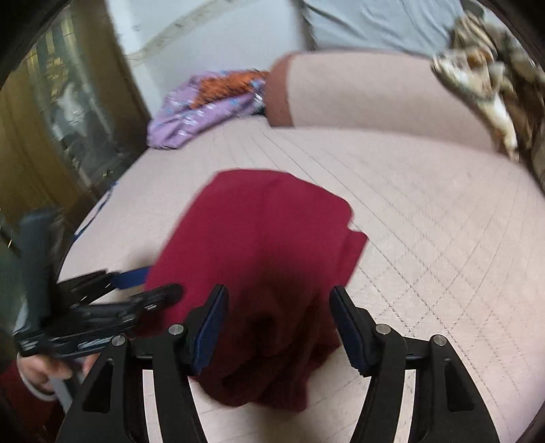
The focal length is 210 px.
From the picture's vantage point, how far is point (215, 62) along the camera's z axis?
2.308 ft

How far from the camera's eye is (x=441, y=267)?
182mm

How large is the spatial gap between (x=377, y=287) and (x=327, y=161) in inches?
9.84

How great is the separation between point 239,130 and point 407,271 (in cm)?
56.5

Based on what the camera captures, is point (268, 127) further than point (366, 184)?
Yes

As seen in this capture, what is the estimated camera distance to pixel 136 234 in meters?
0.33

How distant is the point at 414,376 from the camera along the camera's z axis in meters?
0.12

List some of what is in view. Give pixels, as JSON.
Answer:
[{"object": "garment", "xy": [266, 239]}, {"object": "wooden cabinet", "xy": [51, 119]}]

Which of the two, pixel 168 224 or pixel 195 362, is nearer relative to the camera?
pixel 195 362

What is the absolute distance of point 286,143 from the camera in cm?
44.4

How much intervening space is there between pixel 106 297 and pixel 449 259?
0.48 meters

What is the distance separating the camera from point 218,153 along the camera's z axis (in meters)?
0.48

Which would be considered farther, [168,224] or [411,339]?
[168,224]

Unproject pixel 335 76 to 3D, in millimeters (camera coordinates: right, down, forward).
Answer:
(153, -408, 421)

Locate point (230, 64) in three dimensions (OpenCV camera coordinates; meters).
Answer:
(-0.204, -0.752, 0.700)

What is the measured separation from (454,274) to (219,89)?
2.861 ft

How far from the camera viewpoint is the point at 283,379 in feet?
0.45

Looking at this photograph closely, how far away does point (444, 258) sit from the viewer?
18.7cm
